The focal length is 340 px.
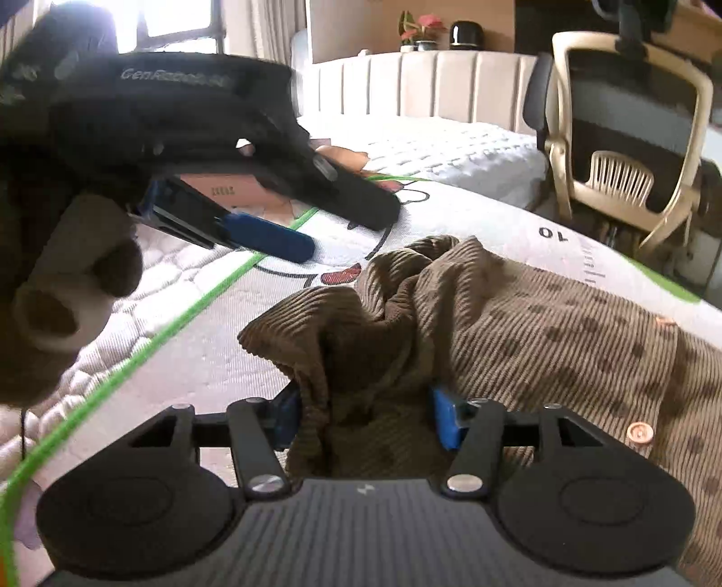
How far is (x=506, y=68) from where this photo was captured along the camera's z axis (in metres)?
0.97

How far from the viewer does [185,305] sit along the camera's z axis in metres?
0.27

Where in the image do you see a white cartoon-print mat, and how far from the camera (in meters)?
[497, 216], 0.324 meters

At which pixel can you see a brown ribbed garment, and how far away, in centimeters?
(541, 325), 15.7 centimeters

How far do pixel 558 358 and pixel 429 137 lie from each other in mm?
876

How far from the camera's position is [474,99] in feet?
3.68

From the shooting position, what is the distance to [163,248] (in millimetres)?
374

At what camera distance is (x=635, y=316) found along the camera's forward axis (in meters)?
0.15

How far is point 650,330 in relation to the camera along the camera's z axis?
0.14 m

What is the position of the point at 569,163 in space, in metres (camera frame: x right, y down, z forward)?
(0.596, -0.418, 0.786)

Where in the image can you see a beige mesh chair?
[631,136]

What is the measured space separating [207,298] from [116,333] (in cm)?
9.8

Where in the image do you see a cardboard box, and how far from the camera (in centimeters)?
[235, 189], 44.6 centimeters

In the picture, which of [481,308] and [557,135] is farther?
[557,135]

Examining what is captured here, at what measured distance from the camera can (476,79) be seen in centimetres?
106.9

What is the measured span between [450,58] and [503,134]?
0.47 metres

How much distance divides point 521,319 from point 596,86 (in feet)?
3.03

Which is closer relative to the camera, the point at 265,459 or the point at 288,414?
the point at 265,459

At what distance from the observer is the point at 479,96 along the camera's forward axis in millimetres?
1101

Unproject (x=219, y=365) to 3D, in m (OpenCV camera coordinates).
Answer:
(-0.099, 0.039, 0.210)

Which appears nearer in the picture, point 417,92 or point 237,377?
point 237,377
